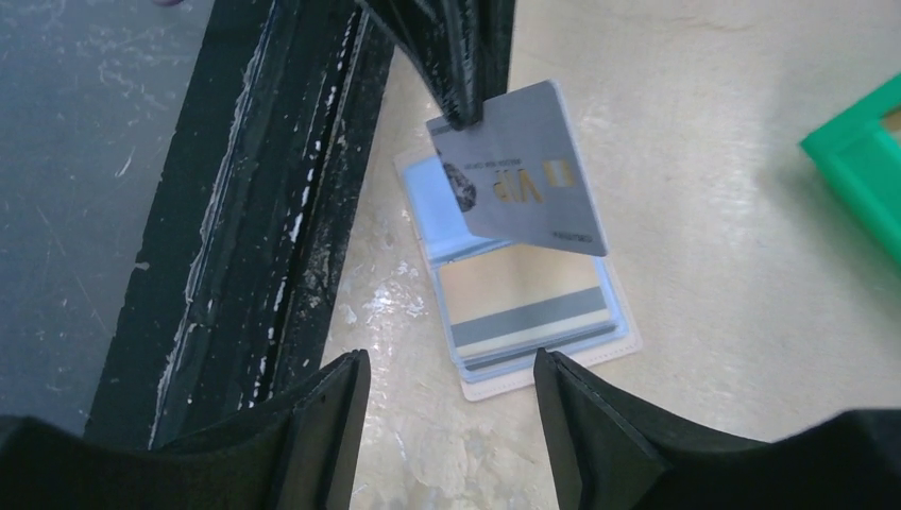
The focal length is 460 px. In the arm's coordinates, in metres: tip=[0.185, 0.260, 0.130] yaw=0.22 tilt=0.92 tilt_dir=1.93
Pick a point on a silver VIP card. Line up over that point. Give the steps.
Silver VIP card: pixel (511, 162)
Where the gripper would land: (488, 360)
Error right in the image: about 0.021 m
Error up in the image: about 0.068 m
Image right, in the arm's axes = (cos(yaw), sin(yaw)) = (cos(0.22), sin(0.22)) = (0.976, 0.218)
Image up, in the arm's axes = (-sin(yaw), cos(yaw)) = (-0.218, 0.976)
Move = error right * image right + error up * image up = 0.021 * (0.976, 0.218) + 0.068 * (-0.218, 0.976) = (0.006, 0.071) m
Target = tip + move = (0.185, 0.260) + (0.006, 0.071) = (0.191, 0.331) m
Distance to move = sqrt(0.006^2 + 0.071^2) = 0.071 m
Lined up already (within 0.02 m)? 0.071 >= 0.02, so no
